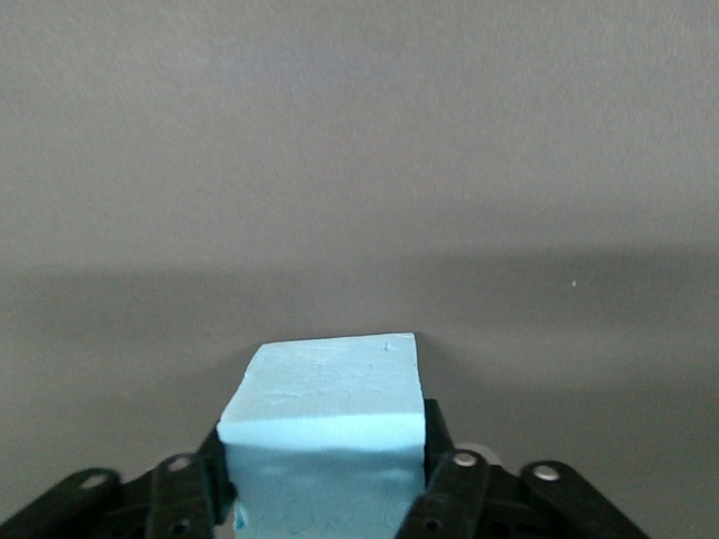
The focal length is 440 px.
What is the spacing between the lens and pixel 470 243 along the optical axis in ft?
0.541

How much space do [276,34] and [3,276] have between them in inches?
5.84

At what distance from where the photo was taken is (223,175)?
6.43 inches

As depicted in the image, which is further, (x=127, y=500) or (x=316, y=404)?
(x=316, y=404)

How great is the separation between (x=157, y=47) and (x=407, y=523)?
168 millimetres

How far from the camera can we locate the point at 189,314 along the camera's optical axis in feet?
0.585

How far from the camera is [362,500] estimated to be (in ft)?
0.423

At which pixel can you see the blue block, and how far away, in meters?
(325, 434), 0.124 meters

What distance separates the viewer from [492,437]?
18.4 centimetres

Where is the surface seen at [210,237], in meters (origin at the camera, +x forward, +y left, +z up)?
(0.169, 0.059, 0.014)

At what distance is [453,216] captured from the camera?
163mm

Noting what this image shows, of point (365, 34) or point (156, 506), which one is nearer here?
point (156, 506)

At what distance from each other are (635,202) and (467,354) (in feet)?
0.275

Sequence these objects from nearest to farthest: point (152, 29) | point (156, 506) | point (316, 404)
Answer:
point (156, 506)
point (316, 404)
point (152, 29)

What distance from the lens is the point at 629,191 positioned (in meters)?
0.157

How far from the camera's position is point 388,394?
0.133 m

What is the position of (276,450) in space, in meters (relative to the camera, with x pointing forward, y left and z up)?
(0.126, 0.025, -0.051)
